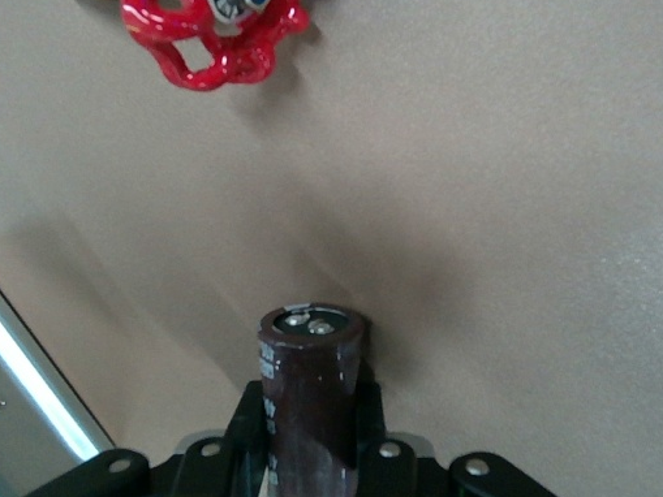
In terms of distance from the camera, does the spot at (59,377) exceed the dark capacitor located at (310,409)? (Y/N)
Y
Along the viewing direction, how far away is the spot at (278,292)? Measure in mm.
Approximately 160mm.
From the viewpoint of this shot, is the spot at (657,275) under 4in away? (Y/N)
N
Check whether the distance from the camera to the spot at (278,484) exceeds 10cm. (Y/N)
Y
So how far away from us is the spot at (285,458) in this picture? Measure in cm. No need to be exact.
Its depth is about 14cm.
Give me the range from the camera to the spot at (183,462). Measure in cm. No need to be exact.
That's 11cm.
